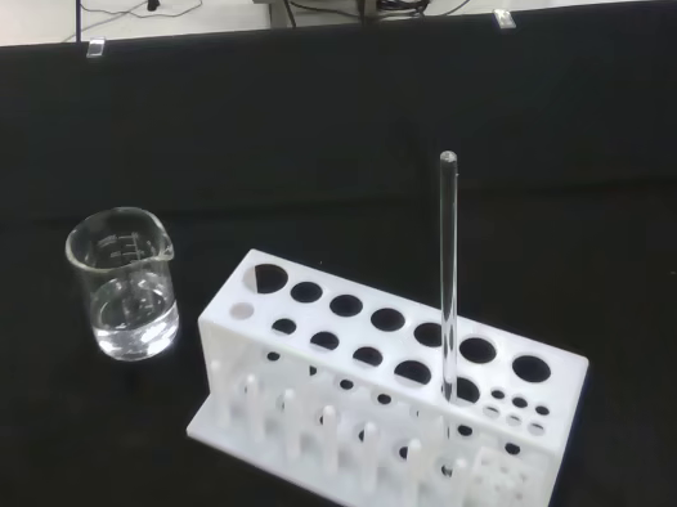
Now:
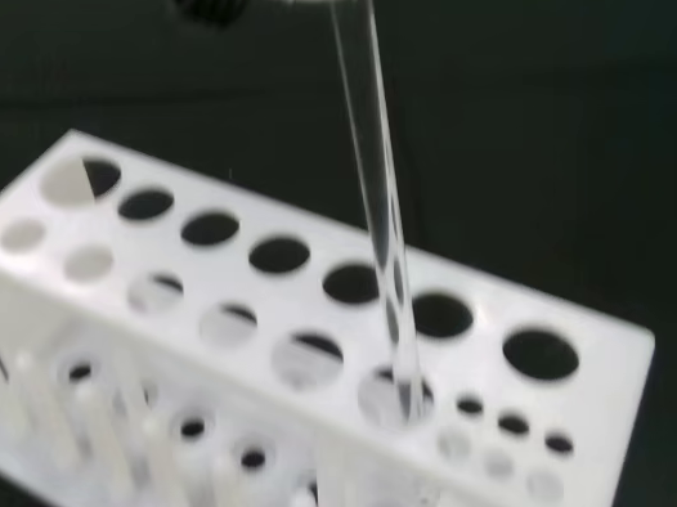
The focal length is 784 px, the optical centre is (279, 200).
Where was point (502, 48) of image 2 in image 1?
[493, 169]
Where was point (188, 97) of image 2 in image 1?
[283, 206]
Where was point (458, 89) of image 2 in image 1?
[466, 199]
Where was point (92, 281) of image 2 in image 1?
[287, 336]
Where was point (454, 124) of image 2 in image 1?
[465, 225]
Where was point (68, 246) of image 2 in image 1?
[270, 316]
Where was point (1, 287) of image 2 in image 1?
[230, 340]
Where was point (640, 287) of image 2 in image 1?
[587, 332]
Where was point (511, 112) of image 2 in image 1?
[502, 216]
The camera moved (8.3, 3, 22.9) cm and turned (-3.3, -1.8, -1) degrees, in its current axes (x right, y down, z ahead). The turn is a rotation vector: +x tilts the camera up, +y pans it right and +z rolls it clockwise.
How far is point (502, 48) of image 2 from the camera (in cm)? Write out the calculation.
In image 1: (493, 169)
Lens distortion: small
Without the rotation = (493, 169) rotated by (3.3, 1.8, 1) degrees = (522, 127)
Disparity in y = 127 - 48 = 79 px
Pixels from centre = 127 - 200 = -73 px
Depth = (focal length * move down - pixels from centre * move ahead) / disparity = (784 * 3 - (-73) * 22.9) / 79 = (2352 - (-1671.7)) / 79 = 4023.7 / 79 = 50.9 cm
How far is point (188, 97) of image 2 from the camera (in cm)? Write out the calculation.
In image 1: (283, 206)
Lens distortion: small
Without the rotation = (283, 206) rotated by (3.3, 1.8, 1) degrees = (308, 161)
Disparity in x = 308 - 188 = 120 px
Pixels from centre = 308 - 279 = 29 px
Depth = (focal length * move right - pixels from centre * move ahead) / disparity = (784 * 8.3 - 29 * 22.9) / 120 = (6507.2 - 664.1) / 120 = 5843.1 / 120 = 48.7 cm
